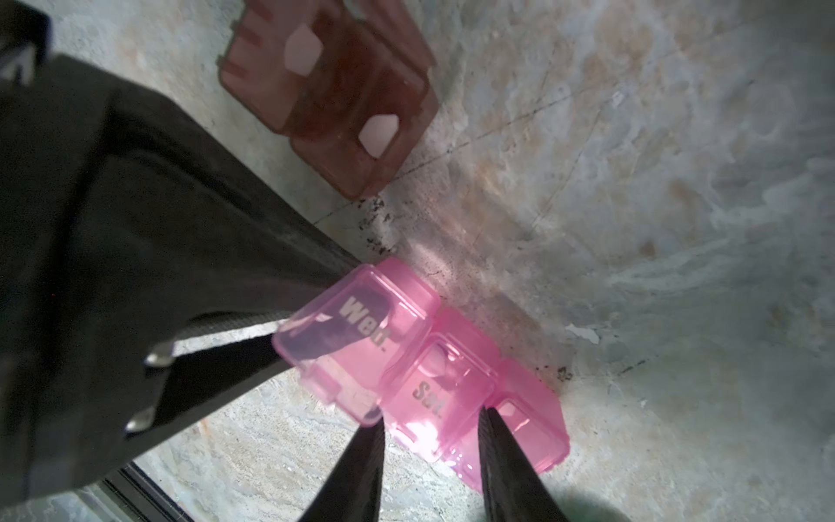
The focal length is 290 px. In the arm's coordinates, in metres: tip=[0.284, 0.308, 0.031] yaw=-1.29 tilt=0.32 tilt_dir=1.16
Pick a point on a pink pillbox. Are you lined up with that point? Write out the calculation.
Pink pillbox: at (452, 361)
Spot straight below the gripper: (441, 371)
Error right in the image ≈ 0.007 m
Error up in the image ≈ 0.020 m
Image right, in the arm's axes = (cos(yaw), sin(yaw)) = (cos(-1.29), sin(-1.29)) = (0.277, -0.961)
Image up, in the arm's axes = (-sin(yaw), cos(yaw)) = (0.961, 0.277)
Move = error right × image right + error up × image up = 0.007 × (0.277, -0.961) + 0.020 × (0.961, 0.277) = (0.021, -0.001) m
Target = tip + move = (0.284, 0.308) + (0.021, -0.001) = (0.305, 0.307) m
Distance to move = √(0.021² + (-0.001)²) = 0.021 m
Lined up (within 0.02 m)? 0.021 ≥ 0.02, so no
